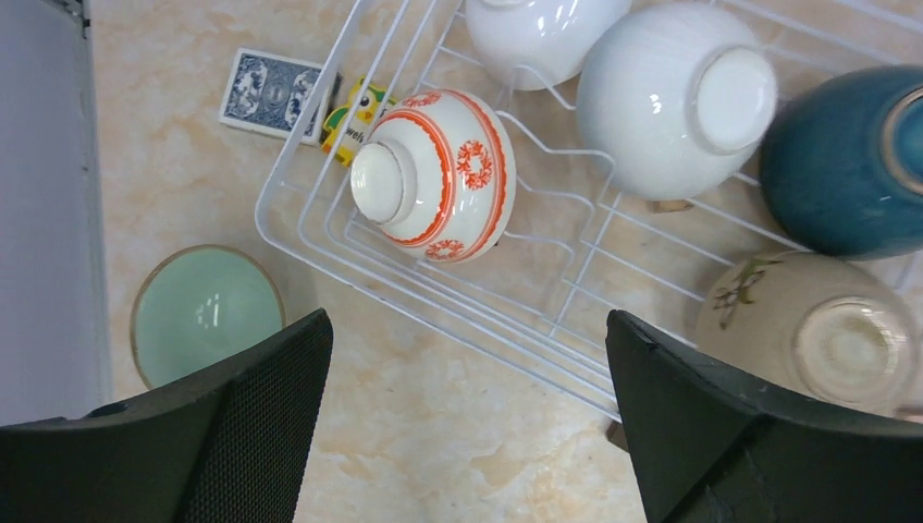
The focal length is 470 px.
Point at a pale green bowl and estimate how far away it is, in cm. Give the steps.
Position in the image: (206, 313)
Endpoints: (130, 336), (267, 275)
Apparent span = sqrt((267 - 130)^2 + (336 - 275)^2) = 150 px
True span: about 11.0 cm
Depth = focal length * true span / apparent span = 470 * 11.0 / 150 = 34.5 cm
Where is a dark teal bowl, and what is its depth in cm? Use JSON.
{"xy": [840, 160], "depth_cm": 26.4}
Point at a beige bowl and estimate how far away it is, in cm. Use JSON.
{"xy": [802, 321], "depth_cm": 25.3}
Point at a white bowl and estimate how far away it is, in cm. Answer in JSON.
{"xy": [677, 92], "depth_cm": 24.2}
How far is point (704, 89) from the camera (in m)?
0.24
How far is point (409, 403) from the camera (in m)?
0.37
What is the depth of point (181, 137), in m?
0.41
